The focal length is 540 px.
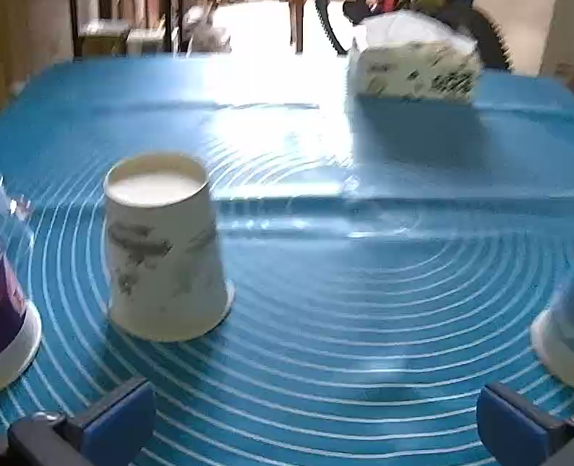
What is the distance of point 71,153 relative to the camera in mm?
432

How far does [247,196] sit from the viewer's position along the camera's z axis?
386mm

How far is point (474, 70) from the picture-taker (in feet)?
1.73

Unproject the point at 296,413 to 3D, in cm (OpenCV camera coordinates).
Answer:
(0.4, 8.3, 24.0)

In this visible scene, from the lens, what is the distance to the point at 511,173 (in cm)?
43.3

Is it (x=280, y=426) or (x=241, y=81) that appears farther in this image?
(x=241, y=81)

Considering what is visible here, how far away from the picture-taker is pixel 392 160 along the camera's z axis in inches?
17.18

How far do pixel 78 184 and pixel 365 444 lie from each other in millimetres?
289

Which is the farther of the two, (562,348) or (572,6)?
(572,6)

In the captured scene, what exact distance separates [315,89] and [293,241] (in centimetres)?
26.4

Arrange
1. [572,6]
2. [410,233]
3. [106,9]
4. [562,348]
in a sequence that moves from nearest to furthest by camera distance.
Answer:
[562,348] → [410,233] → [106,9] → [572,6]

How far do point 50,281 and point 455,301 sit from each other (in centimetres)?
24.2

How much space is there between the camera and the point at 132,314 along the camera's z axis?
0.27 meters

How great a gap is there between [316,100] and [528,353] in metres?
0.34

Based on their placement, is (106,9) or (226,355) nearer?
(226,355)

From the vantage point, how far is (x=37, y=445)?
0.08m

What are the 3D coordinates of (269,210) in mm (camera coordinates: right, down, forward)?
(-12, -15, 371)

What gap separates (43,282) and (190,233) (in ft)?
0.39

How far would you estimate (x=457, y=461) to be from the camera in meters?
0.22

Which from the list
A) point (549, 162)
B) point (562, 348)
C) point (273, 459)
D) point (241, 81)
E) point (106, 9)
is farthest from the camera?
point (106, 9)

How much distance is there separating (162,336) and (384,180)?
8.67 inches

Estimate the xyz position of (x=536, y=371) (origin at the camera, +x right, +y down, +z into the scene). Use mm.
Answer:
(133, 74, 260)

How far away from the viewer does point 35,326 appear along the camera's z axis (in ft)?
0.87
